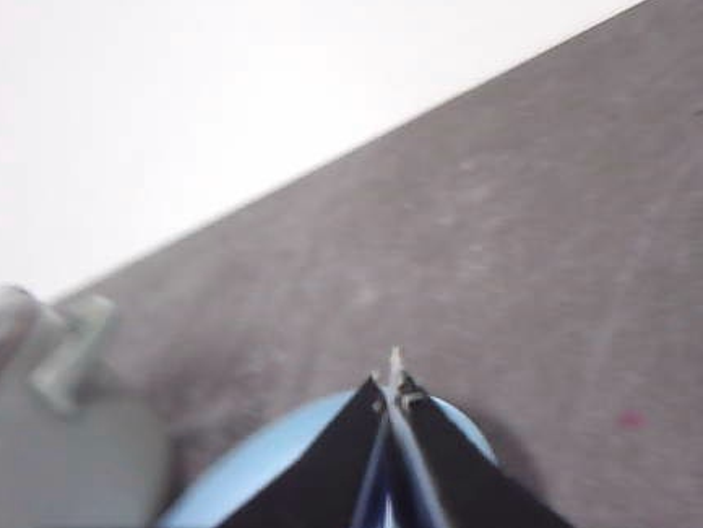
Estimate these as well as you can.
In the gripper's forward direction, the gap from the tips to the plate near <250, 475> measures 19.8 cm.
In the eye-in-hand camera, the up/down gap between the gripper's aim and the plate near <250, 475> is 17.4 cm down.
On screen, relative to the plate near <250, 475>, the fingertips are higher.
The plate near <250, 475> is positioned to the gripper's left.
